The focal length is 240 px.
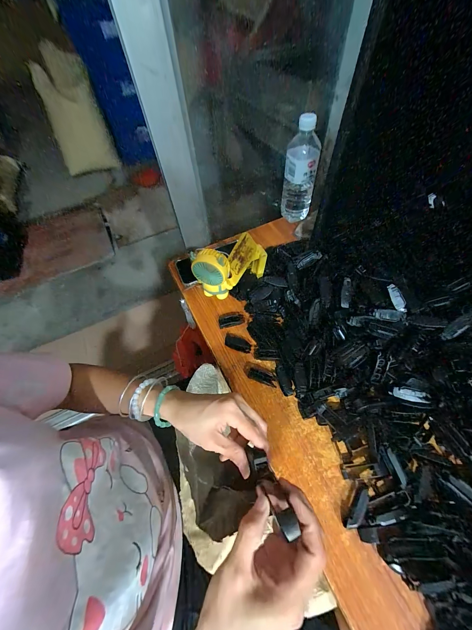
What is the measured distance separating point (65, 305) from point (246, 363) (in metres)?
1.380

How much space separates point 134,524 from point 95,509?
0.064 metres

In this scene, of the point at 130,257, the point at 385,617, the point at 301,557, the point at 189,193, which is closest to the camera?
the point at 301,557

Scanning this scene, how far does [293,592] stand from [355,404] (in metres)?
0.229

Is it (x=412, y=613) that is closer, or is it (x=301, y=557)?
(x=301, y=557)

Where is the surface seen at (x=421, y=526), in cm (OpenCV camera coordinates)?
(21.1, 24.0, 27.2)

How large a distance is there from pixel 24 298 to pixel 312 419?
1.640 metres

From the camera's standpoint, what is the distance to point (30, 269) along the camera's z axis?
1.559 metres

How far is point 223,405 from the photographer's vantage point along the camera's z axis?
258mm

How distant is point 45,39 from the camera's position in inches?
55.85

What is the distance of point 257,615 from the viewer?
0.166m

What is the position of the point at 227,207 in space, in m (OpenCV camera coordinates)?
(-0.030, -0.399, 0.890)

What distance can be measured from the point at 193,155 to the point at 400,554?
2.767 ft

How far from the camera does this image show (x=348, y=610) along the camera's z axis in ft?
0.833

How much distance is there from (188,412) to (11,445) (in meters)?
0.145

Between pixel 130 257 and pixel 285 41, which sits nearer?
pixel 285 41

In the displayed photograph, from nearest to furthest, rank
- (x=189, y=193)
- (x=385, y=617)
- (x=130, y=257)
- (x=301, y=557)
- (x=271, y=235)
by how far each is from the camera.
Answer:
(x=301, y=557), (x=385, y=617), (x=271, y=235), (x=189, y=193), (x=130, y=257)

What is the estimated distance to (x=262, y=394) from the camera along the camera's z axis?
1.254 feet

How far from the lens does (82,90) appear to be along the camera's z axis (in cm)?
152.3

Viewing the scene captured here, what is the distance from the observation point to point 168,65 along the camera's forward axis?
336mm

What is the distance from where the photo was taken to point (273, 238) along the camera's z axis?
0.601 m

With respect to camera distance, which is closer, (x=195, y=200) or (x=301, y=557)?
(x=301, y=557)

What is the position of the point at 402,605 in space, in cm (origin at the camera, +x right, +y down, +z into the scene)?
(17.7, 30.8, 25.4)
